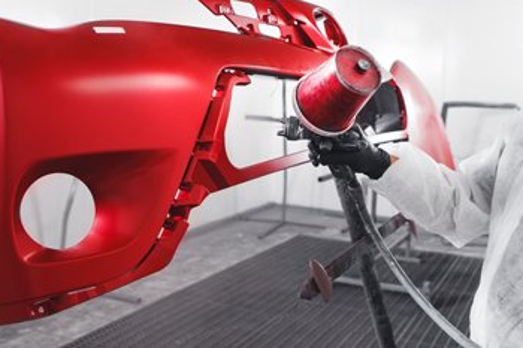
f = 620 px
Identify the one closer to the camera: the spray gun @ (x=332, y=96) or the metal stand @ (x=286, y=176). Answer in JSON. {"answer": "spray gun"}
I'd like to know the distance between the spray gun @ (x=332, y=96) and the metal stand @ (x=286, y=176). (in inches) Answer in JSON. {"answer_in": 105.5}
